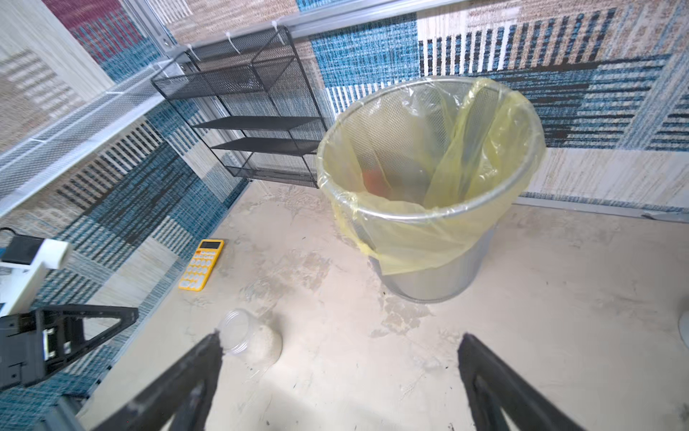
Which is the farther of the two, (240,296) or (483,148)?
(240,296)

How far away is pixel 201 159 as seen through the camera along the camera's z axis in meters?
0.779

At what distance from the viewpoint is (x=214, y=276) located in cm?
65.4

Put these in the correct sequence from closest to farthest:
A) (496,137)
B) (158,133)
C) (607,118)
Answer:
(496,137)
(607,118)
(158,133)

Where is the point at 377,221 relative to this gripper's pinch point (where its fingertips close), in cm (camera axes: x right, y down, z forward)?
(3.9, -4.3, 16.8)

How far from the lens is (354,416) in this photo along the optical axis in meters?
0.388

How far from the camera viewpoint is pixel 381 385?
0.401 meters

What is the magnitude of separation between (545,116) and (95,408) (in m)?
1.057

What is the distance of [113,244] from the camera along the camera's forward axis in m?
0.613

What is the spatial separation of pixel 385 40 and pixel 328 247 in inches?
16.58

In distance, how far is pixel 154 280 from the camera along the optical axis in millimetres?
706

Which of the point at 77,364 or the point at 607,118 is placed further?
the point at 77,364

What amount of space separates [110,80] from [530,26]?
0.844 metres

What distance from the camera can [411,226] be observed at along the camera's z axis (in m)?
0.252

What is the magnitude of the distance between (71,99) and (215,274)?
0.470 metres

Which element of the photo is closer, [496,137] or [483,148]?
[496,137]

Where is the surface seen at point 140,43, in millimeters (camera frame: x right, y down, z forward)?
(-499, -395, 603)

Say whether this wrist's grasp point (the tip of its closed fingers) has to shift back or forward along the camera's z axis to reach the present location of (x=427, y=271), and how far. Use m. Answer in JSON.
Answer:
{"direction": "forward", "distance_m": 0.244}

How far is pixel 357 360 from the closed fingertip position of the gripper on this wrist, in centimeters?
39.3

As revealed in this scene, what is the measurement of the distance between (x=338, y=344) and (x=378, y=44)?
53.1 centimetres

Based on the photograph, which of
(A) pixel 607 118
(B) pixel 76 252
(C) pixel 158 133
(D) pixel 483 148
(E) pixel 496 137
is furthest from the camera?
(C) pixel 158 133

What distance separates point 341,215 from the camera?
1.027 ft

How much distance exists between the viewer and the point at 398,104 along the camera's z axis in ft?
1.326

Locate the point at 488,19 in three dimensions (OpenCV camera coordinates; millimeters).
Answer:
(223, -272, 365)

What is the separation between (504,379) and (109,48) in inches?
33.62

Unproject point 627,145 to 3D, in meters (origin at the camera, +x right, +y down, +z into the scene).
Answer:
(0.479, -0.105, 0.403)

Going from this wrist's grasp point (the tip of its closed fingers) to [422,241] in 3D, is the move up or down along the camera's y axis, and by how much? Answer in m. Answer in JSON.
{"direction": "up", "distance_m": 0.021}
